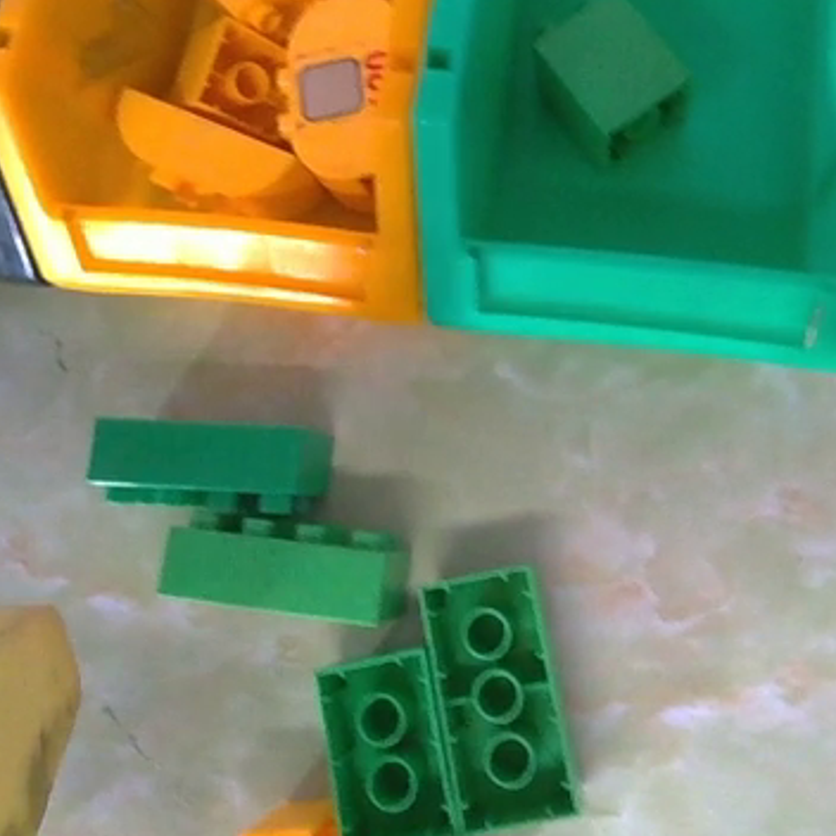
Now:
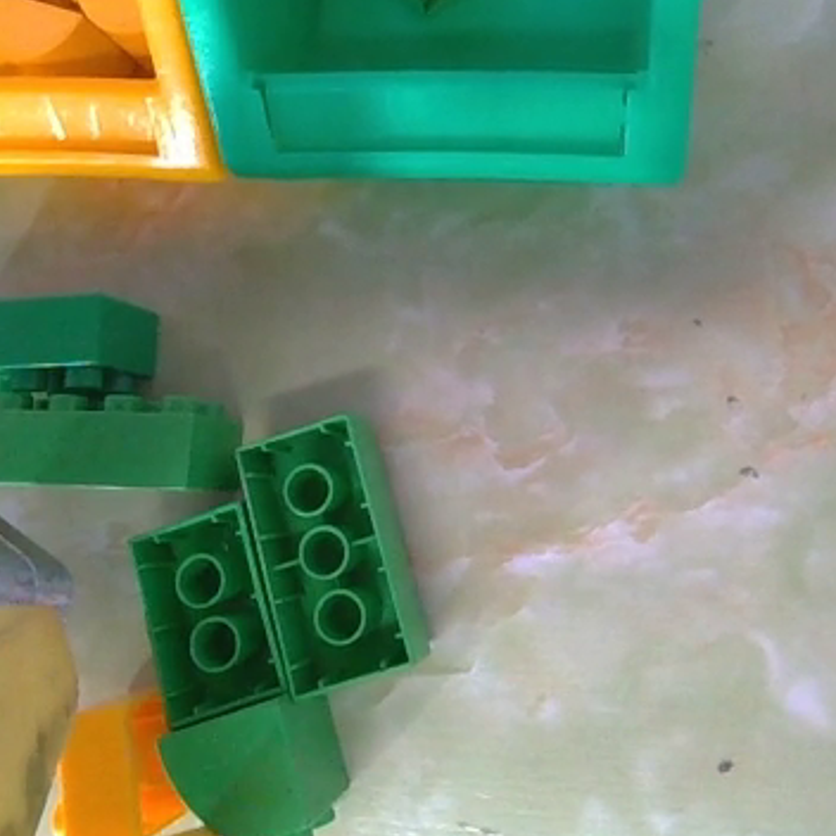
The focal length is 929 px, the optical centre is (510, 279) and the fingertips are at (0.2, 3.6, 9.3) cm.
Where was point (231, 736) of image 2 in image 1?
out of view
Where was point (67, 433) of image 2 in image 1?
[262, 559]
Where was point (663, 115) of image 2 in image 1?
out of view
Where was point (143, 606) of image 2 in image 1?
[325, 737]
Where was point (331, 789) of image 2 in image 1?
out of view
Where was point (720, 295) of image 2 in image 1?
out of view
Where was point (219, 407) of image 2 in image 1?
[392, 538]
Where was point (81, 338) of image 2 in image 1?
[280, 469]
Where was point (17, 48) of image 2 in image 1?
[231, 183]
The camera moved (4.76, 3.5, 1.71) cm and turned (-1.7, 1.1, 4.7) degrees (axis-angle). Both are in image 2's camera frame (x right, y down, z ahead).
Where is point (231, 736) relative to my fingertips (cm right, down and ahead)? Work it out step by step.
Match in image 1: out of view, so can't triangulate
Estimated depth ≈ 21.5 cm
Right of the camera = (x − centre x) × depth / focal length = (231 − 510) × 21.5 / 929 = -6.5 cm
Down from the camera = (y − centre y) × depth / focal length = (736 − 279) × 21.5 / 929 = 10.6 cm
Offset = (right, down, depth) − fingertips = (-6.5, 10.6, 21.5) − (0.2, 3.6, 9.3) = (-6.7, 7.0, 12.2) cm
Between the fingers? no
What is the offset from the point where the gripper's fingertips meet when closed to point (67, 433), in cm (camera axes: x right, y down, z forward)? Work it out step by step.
Match in image 1: (262, 559)
Lens distortion: small
Corrected for the turn = (262, 559) rotated by (1.7, -1.1, -4.7) degrees = (268, 551)
Disparity in x = 268 − 67 = 201 px
Pixels from centre = 268 − 510 = -242 px
Depth = (focal length × move right − pixels from centre × move ahead) / disparity = (929 × 4.76 − (-242) × 1.71) / 201 = (4422.04 − (-413.82)) / 201 = 4835.86 / 201 = 24.1 cm
Right of the camera = (x − centre x) × depth / focal length = (67 − 510) × 24.1 / 929 = -11.5 cm
Down from the camera = (y − centre y) × depth / focal length = (433 − 279) × 24.1 / 929 = 4.0 cm
Offset = (right, down, depth) − fingertips = (-11.5, 4.0, 24.1) − (0.2, 3.6, 9.3) = (-11.7, 0.4, 14.8) cm
Between the fingers? no
